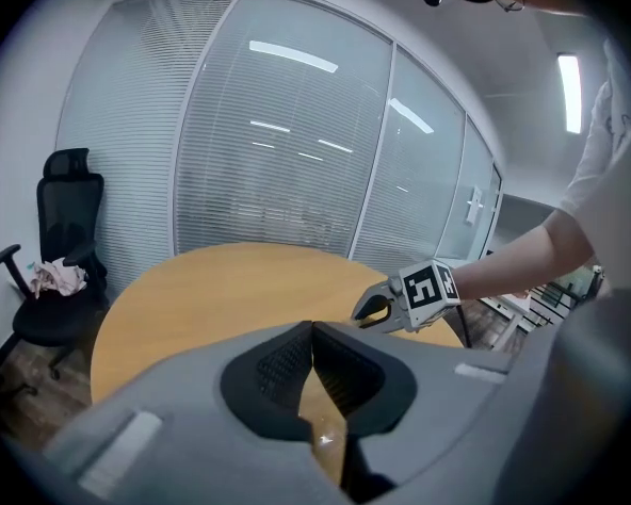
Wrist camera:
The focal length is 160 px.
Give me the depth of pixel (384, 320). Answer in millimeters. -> Around 274 millimeters.
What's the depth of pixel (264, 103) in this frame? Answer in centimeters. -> That's 59.8 centimeters.
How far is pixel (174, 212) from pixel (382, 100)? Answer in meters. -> approx 1.414 meters
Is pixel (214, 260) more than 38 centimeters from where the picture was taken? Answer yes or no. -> yes
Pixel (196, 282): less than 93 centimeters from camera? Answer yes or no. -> yes
